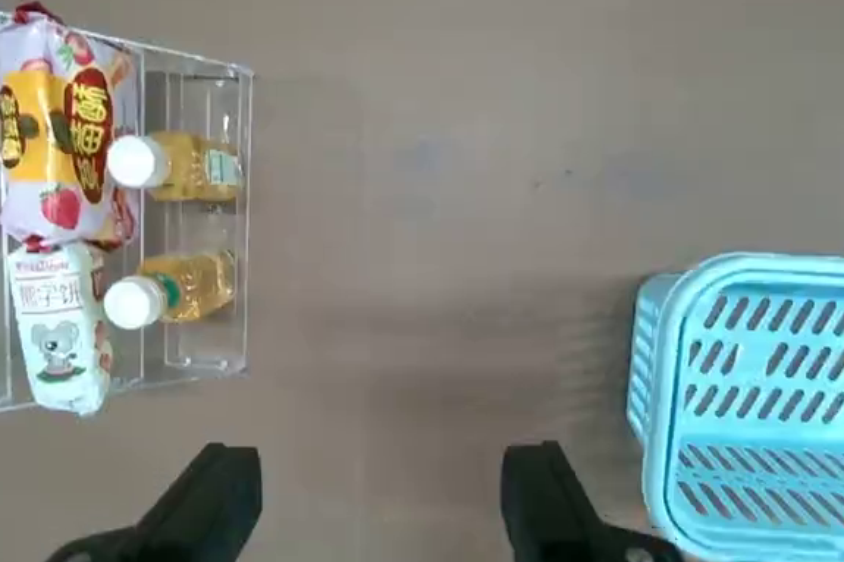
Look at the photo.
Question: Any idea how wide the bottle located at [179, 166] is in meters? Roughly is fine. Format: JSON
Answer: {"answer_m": 0.06}

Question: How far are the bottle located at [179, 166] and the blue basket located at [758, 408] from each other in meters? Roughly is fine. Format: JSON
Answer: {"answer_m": 0.61}

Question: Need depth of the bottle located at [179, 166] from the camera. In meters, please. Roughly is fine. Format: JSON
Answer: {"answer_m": 0.48}

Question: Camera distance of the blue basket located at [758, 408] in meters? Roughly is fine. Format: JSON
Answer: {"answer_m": 0.59}

